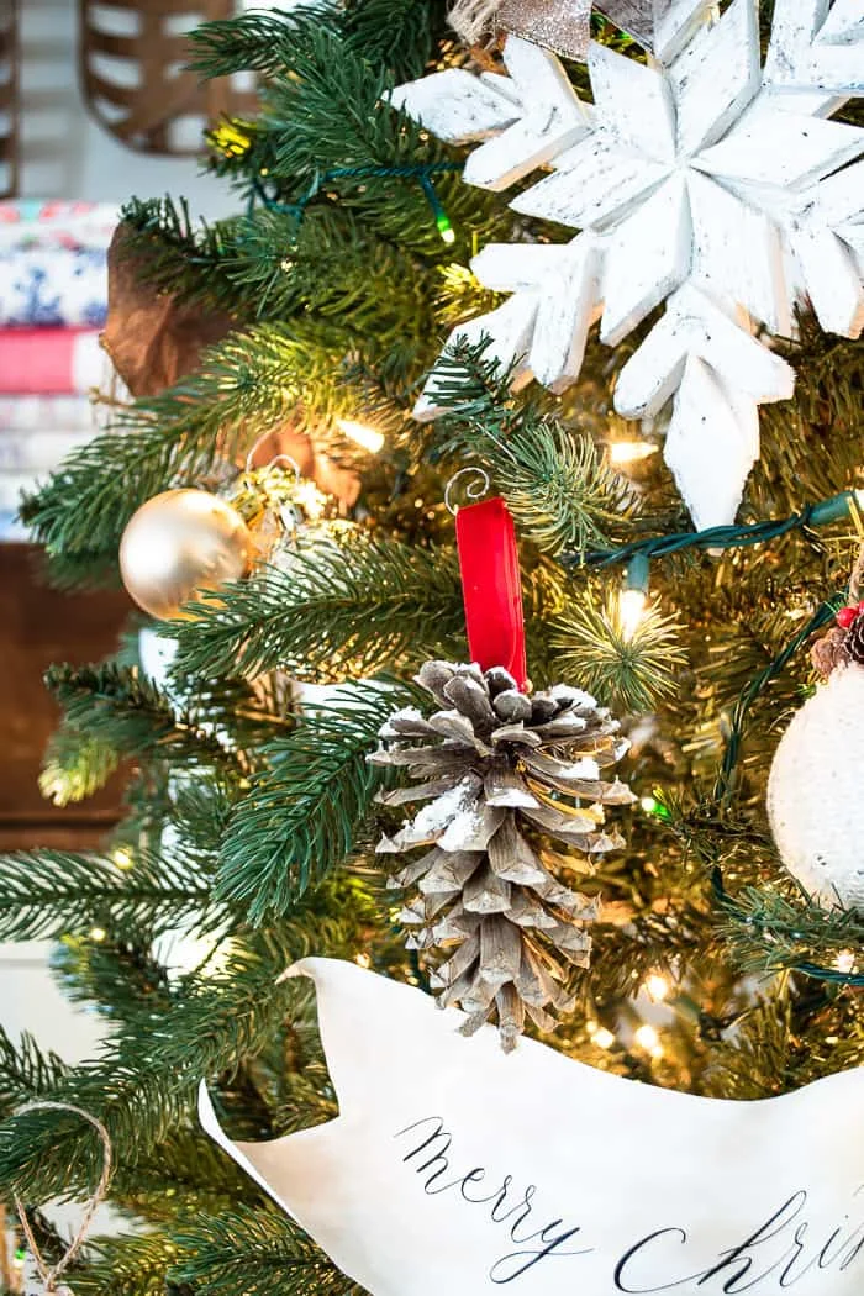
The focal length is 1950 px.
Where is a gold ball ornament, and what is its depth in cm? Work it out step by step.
Location: (183, 549)
Endpoints: (124, 584), (240, 516)
Size in the image = √((240 − 124)² + (584 − 516)²) = 134 px
Actual size ≈ 5.2 cm
Distance from the camera = focal length × actual size ÷ size in the image = 1950 × 5.2 ÷ 134 = 75.7 cm
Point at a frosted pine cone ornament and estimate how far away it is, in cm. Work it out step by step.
Location: (501, 836)
Endpoints: (498, 669), (505, 1046)
Size in the image = √((505 − 498)² + (1046 − 669)²) = 377 px
Actual size ≈ 10.7 cm
Distance from the camera = focal length × actual size ÷ size in the image = 1950 × 10.7 ÷ 377 = 55.3 cm
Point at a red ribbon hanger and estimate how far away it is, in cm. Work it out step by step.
Location: (493, 586)
Endpoints: (488, 480), (523, 690)
Size in the image = √((523 − 488)² + (690 − 480)²) = 213 px
Actual size ≈ 6.3 cm
Distance from the camera = focal length × actual size ÷ size in the image = 1950 × 6.3 ÷ 213 = 57.7 cm
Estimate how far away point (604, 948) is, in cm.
69.6
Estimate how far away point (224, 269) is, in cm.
74.8
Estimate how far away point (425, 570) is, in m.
0.662
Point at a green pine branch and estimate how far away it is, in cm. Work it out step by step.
Location: (330, 614)
Endpoints: (177, 639), (459, 590)
Size in the image = √((459 − 177)² + (639 − 590)²) = 286 px
Actual size ≈ 9.6 cm
Distance from the camera = focal length × actual size ÷ size in the image = 1950 × 9.6 ÷ 286 = 65.5 cm
